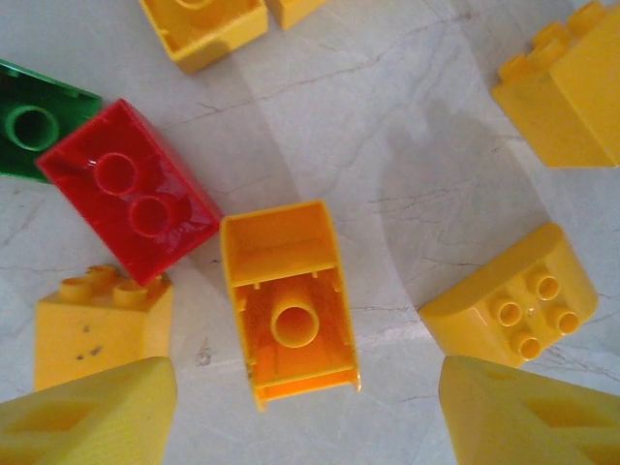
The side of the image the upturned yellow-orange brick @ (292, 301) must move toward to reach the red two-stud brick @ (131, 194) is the left.
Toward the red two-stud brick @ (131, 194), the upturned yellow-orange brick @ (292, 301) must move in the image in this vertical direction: up.
